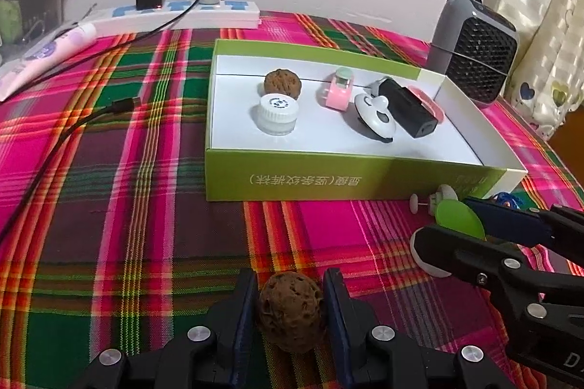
- To pick up the white round gadget at (277, 112), how wide is it across? Report lengths in centimetres. Just the number.
= 2.6
